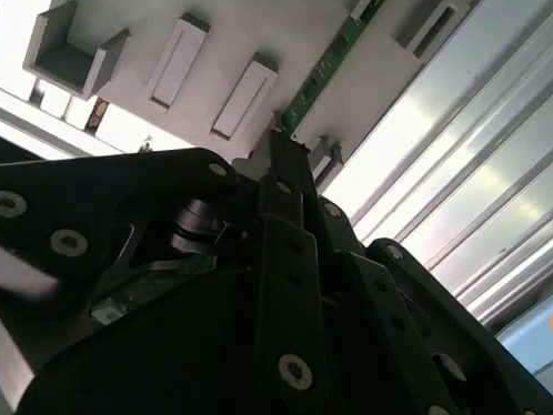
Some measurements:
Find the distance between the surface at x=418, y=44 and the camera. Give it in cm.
23.6
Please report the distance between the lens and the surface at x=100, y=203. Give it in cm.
8.3
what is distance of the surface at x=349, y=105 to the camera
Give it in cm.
28.1
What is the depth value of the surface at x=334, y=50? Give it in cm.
25.0
